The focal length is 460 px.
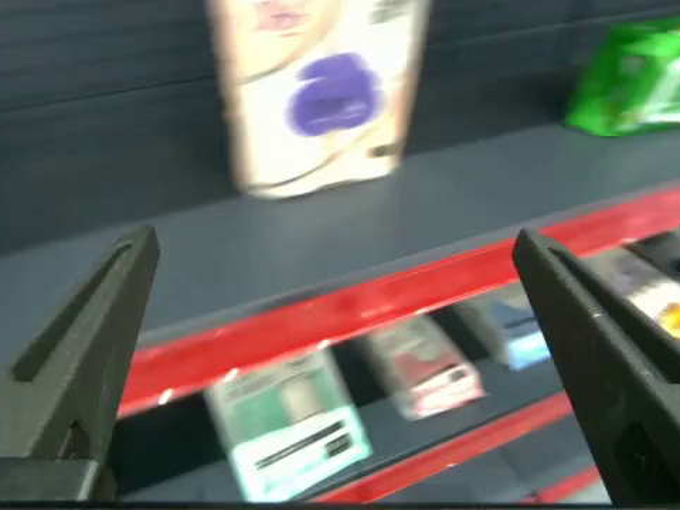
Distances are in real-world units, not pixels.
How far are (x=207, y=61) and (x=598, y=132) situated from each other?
17.16 inches

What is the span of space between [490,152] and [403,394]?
1.270 ft

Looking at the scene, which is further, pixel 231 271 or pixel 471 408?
pixel 471 408

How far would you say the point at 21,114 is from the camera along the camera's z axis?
0.450 metres

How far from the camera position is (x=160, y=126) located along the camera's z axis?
1.703 ft

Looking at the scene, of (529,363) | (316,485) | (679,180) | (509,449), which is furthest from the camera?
(509,449)

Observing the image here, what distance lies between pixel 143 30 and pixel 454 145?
1.127 ft

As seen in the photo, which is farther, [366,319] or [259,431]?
[259,431]

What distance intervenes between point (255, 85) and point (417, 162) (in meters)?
0.203

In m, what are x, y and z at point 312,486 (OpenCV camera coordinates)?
(-0.038, 0.308, 0.614)

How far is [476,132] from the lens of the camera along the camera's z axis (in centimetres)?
54.2

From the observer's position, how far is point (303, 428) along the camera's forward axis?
2.064ft

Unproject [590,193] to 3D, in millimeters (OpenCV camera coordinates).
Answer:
(232, -57, 456)

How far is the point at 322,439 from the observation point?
63.1 centimetres

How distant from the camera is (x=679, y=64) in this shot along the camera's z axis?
0.481 metres

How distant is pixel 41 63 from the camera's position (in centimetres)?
43.4

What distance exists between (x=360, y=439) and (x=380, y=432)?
0.051m

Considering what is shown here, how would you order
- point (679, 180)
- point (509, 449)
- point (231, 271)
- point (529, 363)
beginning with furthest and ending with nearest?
1. point (509, 449)
2. point (529, 363)
3. point (679, 180)
4. point (231, 271)

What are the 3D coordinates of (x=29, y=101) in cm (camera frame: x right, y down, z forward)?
(-31.2, -15.4, 44.7)

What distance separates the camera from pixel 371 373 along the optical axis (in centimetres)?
76.7

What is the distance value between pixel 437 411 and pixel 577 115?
44.3 centimetres

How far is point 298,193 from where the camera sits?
431mm

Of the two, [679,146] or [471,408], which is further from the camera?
[471,408]
